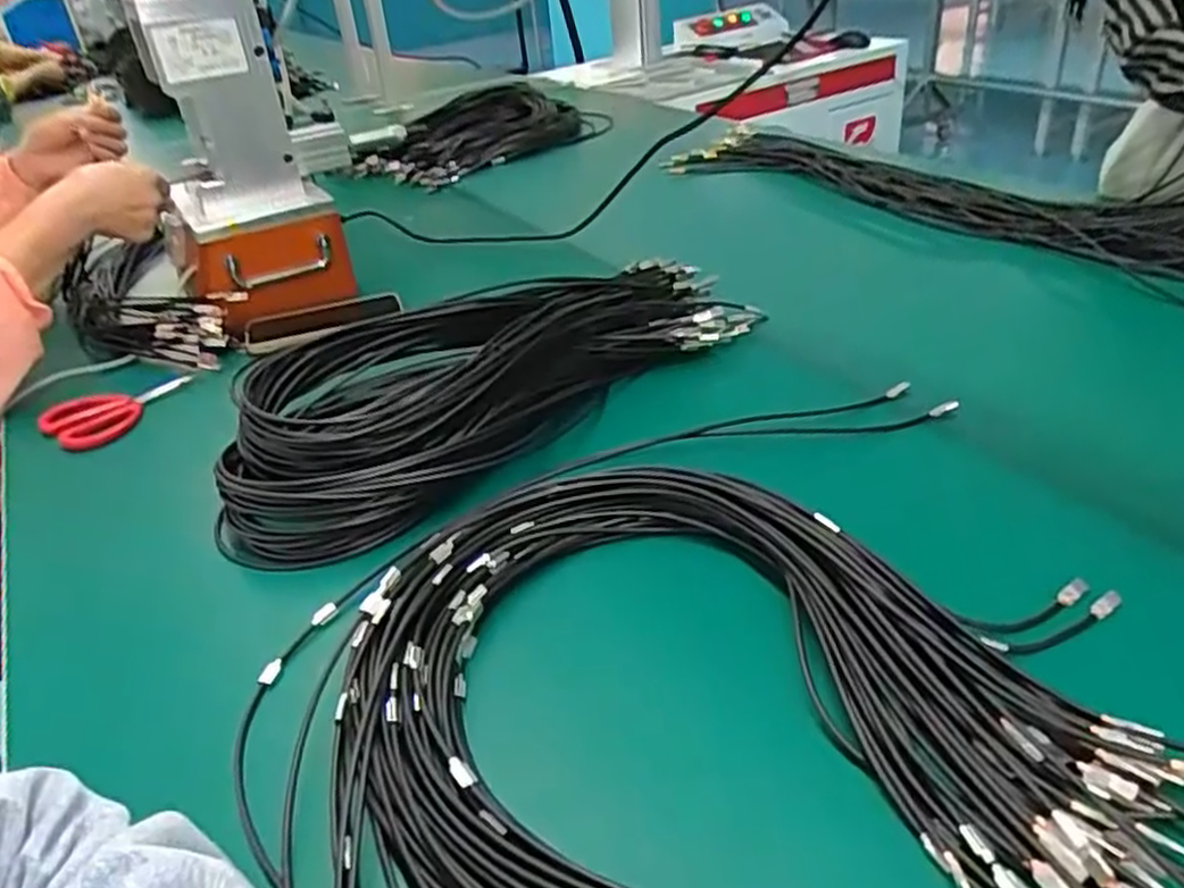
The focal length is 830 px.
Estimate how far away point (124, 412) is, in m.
0.765
